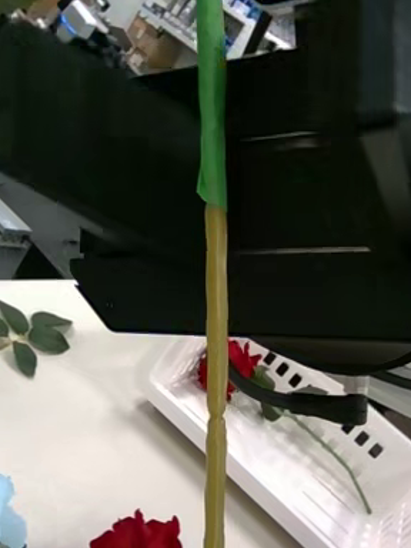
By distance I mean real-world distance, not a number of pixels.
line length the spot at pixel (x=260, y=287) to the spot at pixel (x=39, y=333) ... 22 in
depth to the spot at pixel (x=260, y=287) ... 5 in
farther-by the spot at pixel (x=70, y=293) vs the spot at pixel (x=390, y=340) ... 26 in
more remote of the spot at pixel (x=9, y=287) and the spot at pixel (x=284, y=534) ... The spot at pixel (x=9, y=287)
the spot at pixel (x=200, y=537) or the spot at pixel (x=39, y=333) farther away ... The spot at pixel (x=39, y=333)
